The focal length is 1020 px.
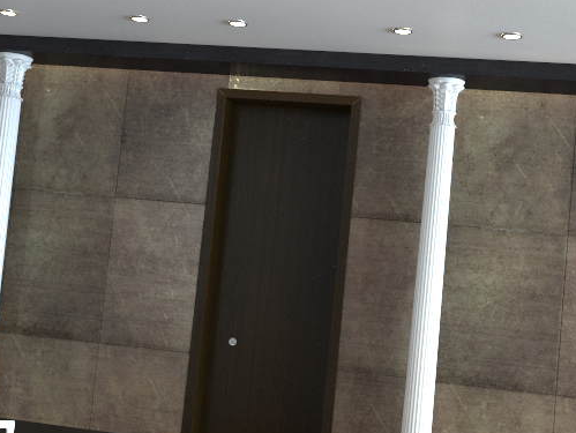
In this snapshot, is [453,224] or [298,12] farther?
[453,224]

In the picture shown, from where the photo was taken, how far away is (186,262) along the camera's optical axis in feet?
22.6

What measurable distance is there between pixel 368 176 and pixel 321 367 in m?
1.33

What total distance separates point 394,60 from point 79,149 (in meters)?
2.29

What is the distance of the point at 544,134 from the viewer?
21.7 feet

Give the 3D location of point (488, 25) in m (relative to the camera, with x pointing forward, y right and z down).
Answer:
(5.56, 1.08, -1.03)

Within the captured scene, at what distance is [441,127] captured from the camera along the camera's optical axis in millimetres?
6422

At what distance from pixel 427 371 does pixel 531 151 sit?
1.56 meters

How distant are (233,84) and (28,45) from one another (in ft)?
4.59

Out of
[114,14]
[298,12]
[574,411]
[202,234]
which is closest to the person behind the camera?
[298,12]

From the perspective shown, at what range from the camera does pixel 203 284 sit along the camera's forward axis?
686 centimetres

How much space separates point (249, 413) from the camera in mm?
6976

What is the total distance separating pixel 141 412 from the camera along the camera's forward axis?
22.5ft

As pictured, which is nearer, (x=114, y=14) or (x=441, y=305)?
(x=114, y=14)

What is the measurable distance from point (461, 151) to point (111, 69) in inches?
97.3

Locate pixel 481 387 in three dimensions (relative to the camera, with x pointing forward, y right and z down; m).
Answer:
(6.53, 1.22, 1.08)

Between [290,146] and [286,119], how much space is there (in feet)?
0.62

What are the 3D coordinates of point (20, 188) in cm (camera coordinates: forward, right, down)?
(714, -189, -20)

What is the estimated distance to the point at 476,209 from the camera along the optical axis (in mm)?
6633

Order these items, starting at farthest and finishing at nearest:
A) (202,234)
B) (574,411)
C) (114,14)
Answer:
(202,234), (574,411), (114,14)

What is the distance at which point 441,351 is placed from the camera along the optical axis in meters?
6.59

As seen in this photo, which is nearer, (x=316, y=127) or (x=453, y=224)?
(x=453, y=224)

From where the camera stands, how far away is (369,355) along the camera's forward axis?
6.65 metres
